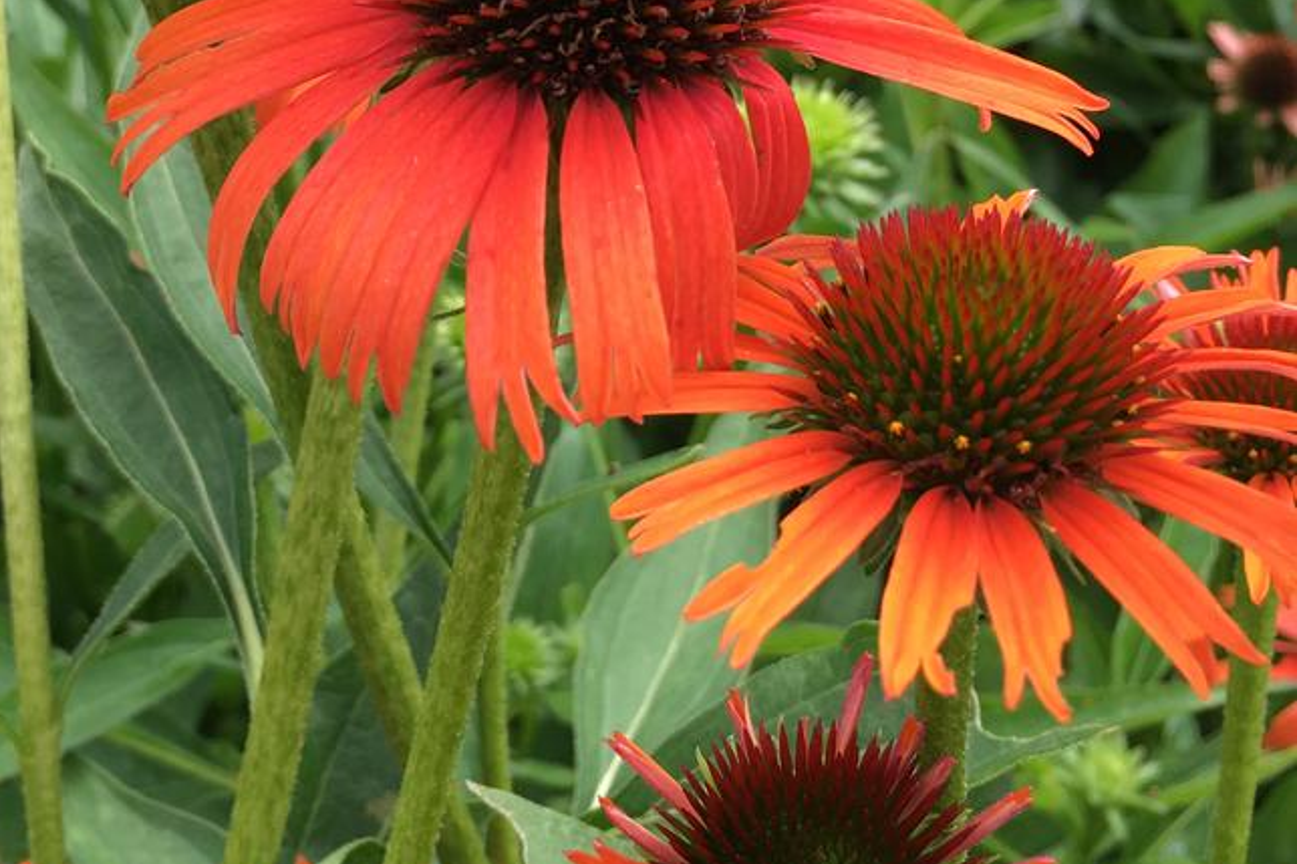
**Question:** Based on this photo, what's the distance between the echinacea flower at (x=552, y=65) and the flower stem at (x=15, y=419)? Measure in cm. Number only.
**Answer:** 8.9

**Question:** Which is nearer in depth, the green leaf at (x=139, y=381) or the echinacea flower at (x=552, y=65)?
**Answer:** echinacea flower

